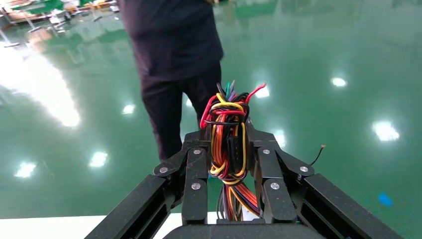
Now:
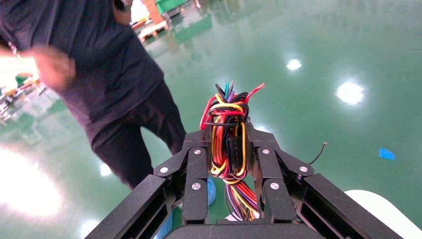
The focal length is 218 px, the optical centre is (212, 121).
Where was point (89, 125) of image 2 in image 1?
[146, 76]
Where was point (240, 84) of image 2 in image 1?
[279, 81]
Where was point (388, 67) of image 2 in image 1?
out of view
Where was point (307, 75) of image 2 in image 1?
[348, 98]
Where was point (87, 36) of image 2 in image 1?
[174, 3]
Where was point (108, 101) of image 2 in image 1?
[168, 63]
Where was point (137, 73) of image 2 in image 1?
[200, 47]
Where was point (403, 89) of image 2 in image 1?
out of view
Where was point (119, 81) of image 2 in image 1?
[183, 49]
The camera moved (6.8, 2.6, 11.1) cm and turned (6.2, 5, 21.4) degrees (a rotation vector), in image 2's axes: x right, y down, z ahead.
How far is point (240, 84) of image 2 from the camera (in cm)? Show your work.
In image 1: (279, 81)
Lens distortion: small
Without the rotation = (279, 81) rotated by (-6.2, -5, -21.4) degrees = (244, 88)
Disparity in x = 244 − 240 = 4 px, too small to triangulate
Estimated depth ≈ 263.3 cm
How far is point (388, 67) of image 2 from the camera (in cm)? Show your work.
In image 1: out of view, so can't triangulate
Estimated depth ≈ 194.9 cm
